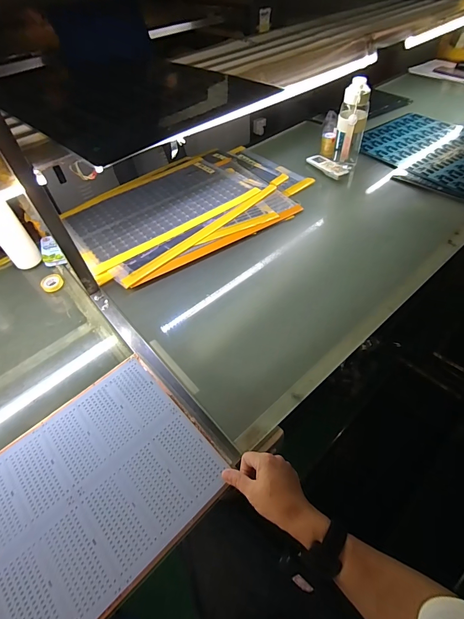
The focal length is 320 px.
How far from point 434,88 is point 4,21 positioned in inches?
78.87

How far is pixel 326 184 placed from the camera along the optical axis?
1.04 m

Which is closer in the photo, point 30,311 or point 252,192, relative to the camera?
point 30,311

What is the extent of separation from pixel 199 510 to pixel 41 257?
2.255 ft

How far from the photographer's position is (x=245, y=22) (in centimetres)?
181.8

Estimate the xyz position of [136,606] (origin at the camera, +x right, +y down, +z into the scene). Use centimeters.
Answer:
(-28.1, 87.0, 93.2)

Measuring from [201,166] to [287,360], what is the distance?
76.9 centimetres

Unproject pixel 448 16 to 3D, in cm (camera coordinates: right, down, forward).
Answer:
(68.7, -92.6, 100.6)

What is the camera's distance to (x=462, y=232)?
0.80m

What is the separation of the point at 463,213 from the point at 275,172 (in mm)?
539

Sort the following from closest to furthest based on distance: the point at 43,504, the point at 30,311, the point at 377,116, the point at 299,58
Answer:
the point at 43,504, the point at 30,311, the point at 299,58, the point at 377,116

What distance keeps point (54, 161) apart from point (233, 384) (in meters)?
0.50

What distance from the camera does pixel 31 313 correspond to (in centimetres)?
70.5

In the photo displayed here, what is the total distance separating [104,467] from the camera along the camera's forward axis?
1.603 ft

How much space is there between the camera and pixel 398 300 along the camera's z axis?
2.220 feet

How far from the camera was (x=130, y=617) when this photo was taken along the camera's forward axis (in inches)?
35.95

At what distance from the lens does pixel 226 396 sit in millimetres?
562

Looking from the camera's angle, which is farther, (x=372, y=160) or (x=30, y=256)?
(x=372, y=160)

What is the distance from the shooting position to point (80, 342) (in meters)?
0.65

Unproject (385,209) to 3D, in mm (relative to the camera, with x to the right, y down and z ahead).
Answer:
(479, -311, 991)

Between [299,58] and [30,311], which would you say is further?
[299,58]

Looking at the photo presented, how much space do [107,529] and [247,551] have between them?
218 mm

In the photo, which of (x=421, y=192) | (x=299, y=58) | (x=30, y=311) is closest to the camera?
(x=30, y=311)
